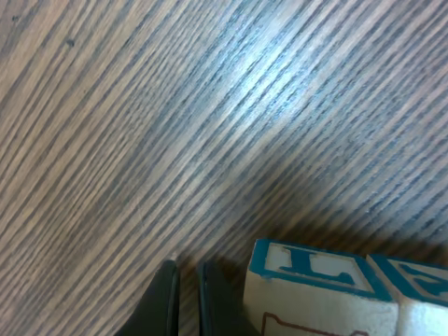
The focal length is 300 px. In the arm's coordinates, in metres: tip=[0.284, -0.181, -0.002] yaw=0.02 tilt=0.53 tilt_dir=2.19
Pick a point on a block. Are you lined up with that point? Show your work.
Block: at (315, 292)
Where the gripper would land: (191, 268)
Gap right in the picture ≈ 0.036 m
Gap up in the picture ≈ 0.008 m (as if seen from straight overhead; perspective puts the point's pixel below the landing spot)
Picture right, in the arm's axes = (cos(yaw), sin(yaw)) = (cos(0.02), sin(0.02)) = (1.000, 0.020)
Picture up, in the arm's axes = (-sin(yaw), cos(yaw)) = (-0.020, 1.000)
Move = gap right * picture right + gap up * picture up = 0.036 * (1.000, 0.020) + 0.008 * (-0.020, 1.000) = (0.036, 0.009) m
Target = tip + move = (0.284, -0.181) + (0.036, 0.009) = (0.320, -0.172) m
Length of the move = sqrt(0.036^2 + 0.009^2) = 0.037 m
Lined up (within 0.02 m)? 0.037 >= 0.02, so no
